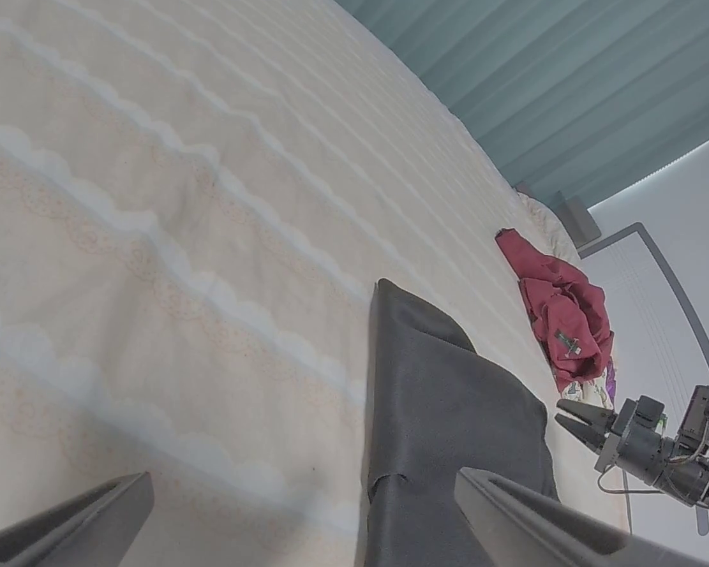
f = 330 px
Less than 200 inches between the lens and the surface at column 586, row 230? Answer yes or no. yes
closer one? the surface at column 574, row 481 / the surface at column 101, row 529 the surface at column 101, row 529
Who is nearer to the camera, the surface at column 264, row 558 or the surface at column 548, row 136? the surface at column 264, row 558
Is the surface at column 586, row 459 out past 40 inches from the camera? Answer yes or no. no
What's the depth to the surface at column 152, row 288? 5 inches
